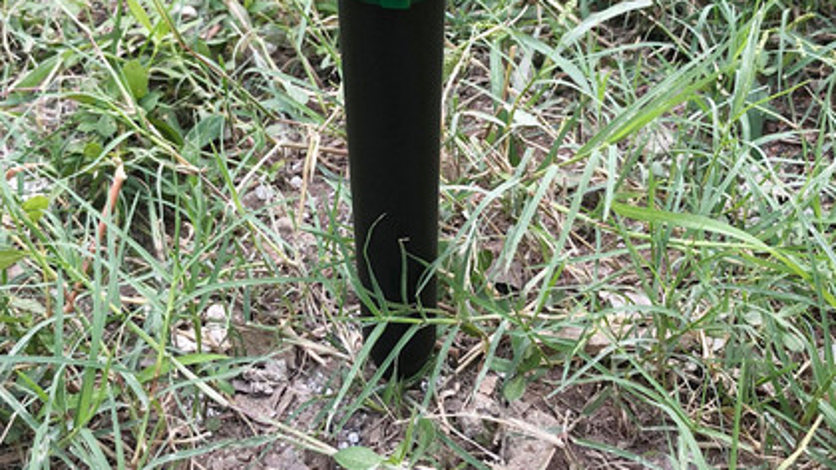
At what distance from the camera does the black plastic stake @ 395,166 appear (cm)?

I'd say 89.3 centimetres.

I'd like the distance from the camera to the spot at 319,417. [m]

The spot at 319,417 sits about 1.001 metres away.

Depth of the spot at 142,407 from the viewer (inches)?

The spot at 142,407 sits about 38.8 inches away.

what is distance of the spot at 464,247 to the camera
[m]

About 1.049 metres.

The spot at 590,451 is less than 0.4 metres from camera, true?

No

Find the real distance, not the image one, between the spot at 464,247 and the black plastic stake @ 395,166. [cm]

17.2 centimetres or so.

